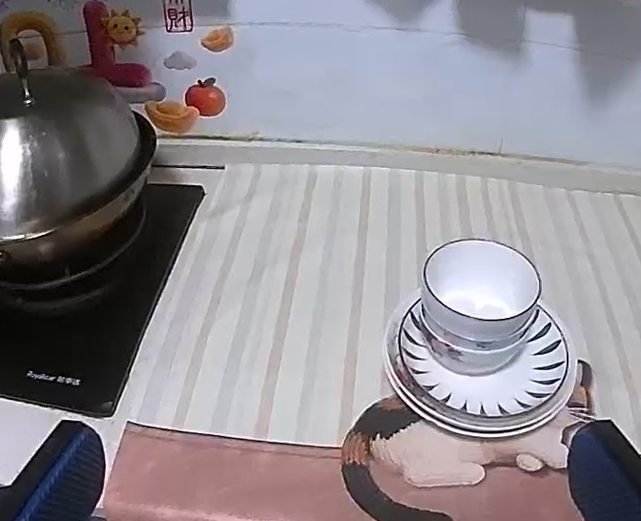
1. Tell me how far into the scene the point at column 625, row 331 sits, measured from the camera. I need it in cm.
63.0 cm
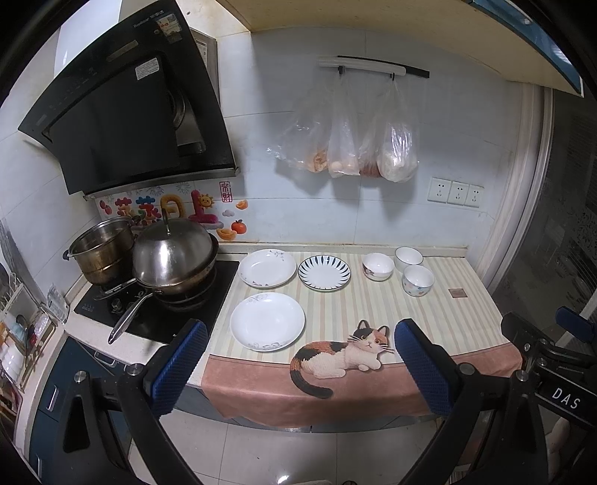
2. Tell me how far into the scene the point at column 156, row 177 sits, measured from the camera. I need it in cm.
63.2 cm
